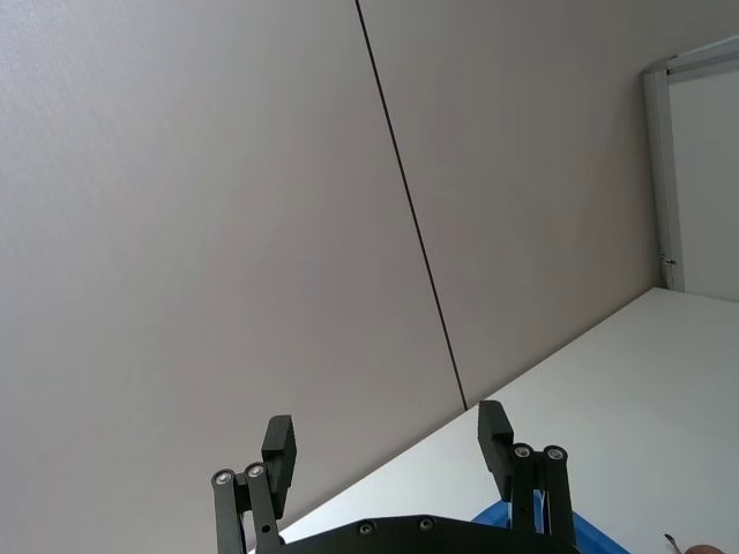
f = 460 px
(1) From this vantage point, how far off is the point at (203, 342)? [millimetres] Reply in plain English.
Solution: The point at (203, 342) lies at roughly 453mm from the camera.
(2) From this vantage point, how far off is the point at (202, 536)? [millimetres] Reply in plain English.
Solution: The point at (202, 536) lies at roughly 475mm from the camera.
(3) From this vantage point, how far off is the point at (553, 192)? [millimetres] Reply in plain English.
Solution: The point at (553, 192) lies at roughly 641mm from the camera.
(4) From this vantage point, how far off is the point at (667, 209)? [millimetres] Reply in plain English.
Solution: The point at (667, 209) lies at roughly 702mm from the camera.
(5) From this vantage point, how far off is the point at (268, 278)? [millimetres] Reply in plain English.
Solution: The point at (268, 278) lies at roughly 476mm from the camera.
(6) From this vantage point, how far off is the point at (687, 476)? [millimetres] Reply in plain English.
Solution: The point at (687, 476) lies at roughly 430mm from the camera.
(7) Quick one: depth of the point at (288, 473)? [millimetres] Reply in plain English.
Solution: The distance from the camera to the point at (288, 473) is 170mm.
